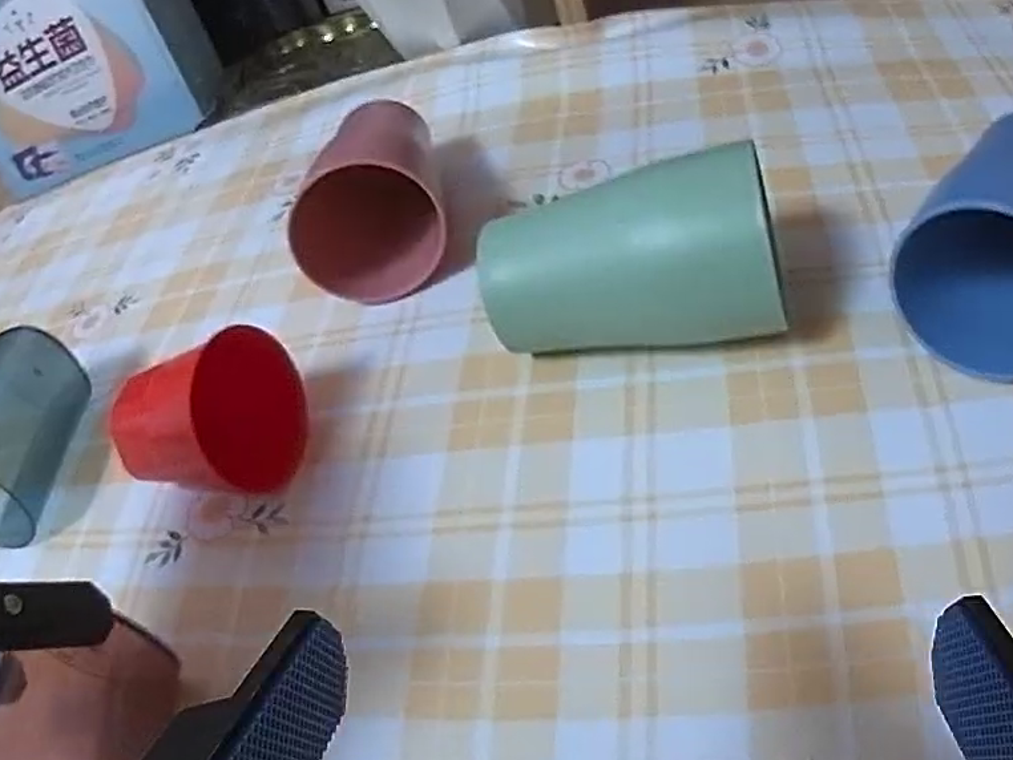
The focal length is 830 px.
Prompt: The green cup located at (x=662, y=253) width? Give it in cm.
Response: 6.1 centimeters

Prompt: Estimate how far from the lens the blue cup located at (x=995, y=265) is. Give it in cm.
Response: 29.0 centimeters

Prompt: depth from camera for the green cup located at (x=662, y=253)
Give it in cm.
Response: 26.8 centimeters

